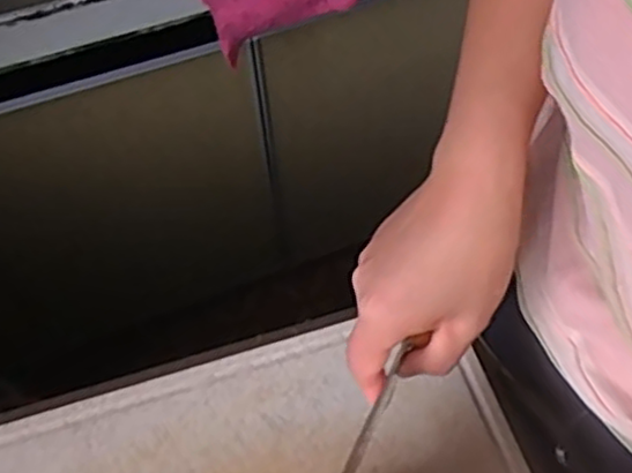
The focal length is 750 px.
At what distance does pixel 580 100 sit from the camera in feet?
0.850

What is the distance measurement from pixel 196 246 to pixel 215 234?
3.4cm

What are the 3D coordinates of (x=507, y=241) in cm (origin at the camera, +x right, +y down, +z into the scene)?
(9.4, 0.2, 37.0)

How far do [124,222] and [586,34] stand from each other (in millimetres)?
935

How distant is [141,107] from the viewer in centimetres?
87.5

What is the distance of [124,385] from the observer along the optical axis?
53.3 cm

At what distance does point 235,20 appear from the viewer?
2.491 ft

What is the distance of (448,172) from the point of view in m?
0.377

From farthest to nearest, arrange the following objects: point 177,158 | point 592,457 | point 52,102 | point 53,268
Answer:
point 53,268
point 177,158
point 52,102
point 592,457

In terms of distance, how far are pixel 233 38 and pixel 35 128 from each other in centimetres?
26.7

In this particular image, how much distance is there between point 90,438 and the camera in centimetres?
51.6

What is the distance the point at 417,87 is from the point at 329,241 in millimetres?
325

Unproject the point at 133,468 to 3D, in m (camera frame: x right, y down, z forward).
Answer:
(-0.119, 0.149, 0.509)

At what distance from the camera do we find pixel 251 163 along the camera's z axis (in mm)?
1099

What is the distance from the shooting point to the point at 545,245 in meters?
0.424

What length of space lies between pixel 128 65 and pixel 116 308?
542mm

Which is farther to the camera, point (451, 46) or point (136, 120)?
point (451, 46)

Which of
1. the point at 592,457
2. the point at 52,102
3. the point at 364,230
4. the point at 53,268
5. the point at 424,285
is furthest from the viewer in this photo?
the point at 364,230

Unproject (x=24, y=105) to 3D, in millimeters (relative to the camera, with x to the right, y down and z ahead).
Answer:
(-312, -141, 790)

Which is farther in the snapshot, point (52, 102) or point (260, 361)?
point (52, 102)

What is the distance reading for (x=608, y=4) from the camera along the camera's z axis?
0.222 meters

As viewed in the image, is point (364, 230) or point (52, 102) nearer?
point (52, 102)

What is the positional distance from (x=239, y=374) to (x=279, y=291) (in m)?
0.829
